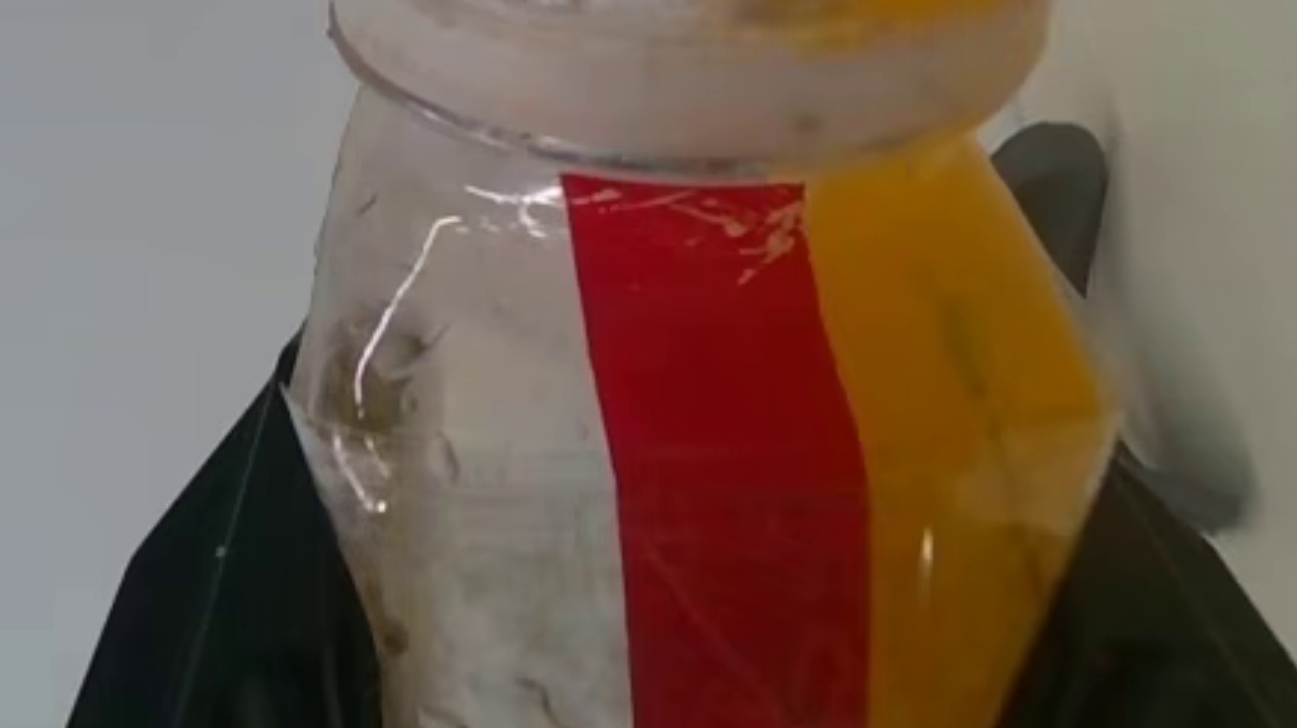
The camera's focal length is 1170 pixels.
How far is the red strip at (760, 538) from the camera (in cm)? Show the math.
True span ~ 1.3 cm
Edges: (624, 554), (865, 527)
Span in the image = sqrt((865 - 624)**2 + (554 - 527)**2) = 243 px
Distance from the camera = focal length * true span / span in the image = 1170 * 1.3 / 243 = 6.3 cm
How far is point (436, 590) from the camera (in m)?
0.066
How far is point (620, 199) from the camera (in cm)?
6.5
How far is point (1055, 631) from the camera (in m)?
0.062
